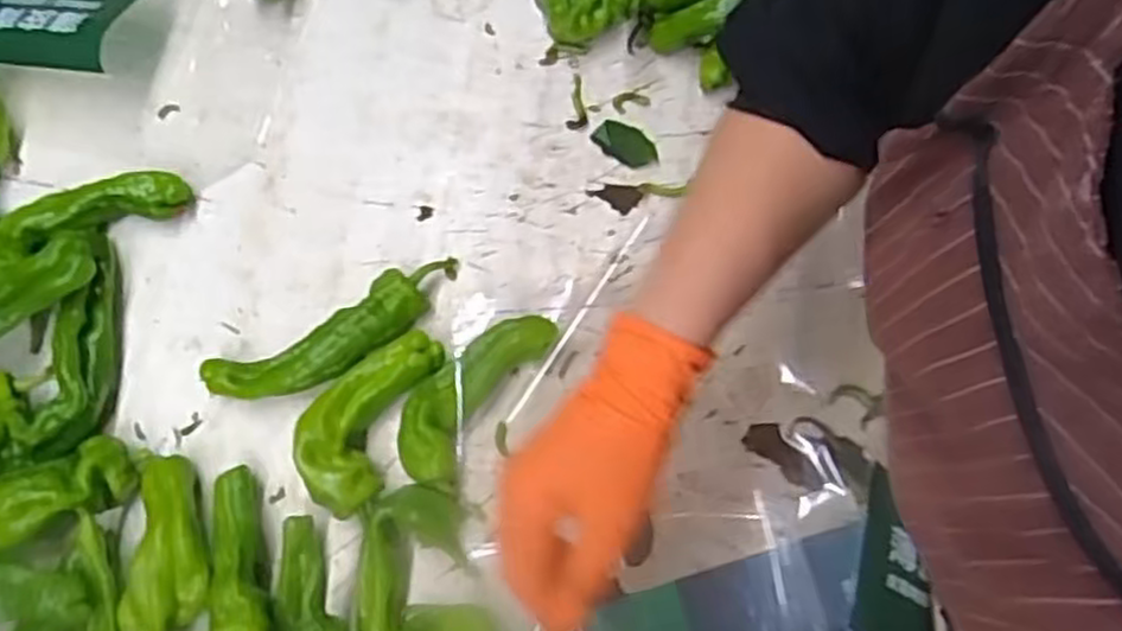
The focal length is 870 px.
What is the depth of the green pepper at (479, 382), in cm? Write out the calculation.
Edges: (533, 314), (415, 481)
True size: about 13.3 cm
Size in pixels = sqrt((533 - 415)^2 + (481 - 314)^2) = 204 px
Depth = focal length * true size / size in pixels = 870 * 13.3 / 204 = 56.7 cm
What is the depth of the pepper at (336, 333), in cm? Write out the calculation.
Edges: (210, 392), (459, 266)
True size: about 18.8 cm
Size in pixels = sqrt((459 - 210)^2 + (392 - 266)^2) = 279 px
Depth = focal length * true size / size in pixels = 870 * 18.8 / 279 = 58.6 cm
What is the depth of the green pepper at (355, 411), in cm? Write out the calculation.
Edges: (417, 329), (329, 511)
True size: about 13.3 cm
Size in pixels = sqrt((417 - 329)^2 + (511 - 329)^2) = 202 px
Depth = focal length * true size / size in pixels = 870 * 13.3 / 202 = 57.3 cm
